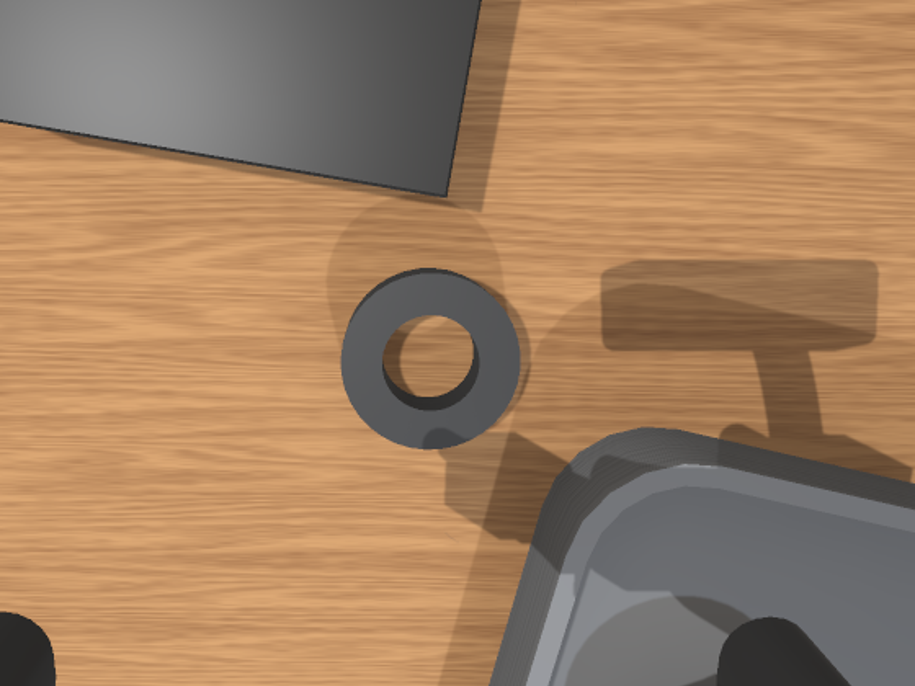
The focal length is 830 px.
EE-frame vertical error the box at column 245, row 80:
Up: 3.0 inches
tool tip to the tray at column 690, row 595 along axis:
7.6 inches
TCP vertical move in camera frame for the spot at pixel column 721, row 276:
Up
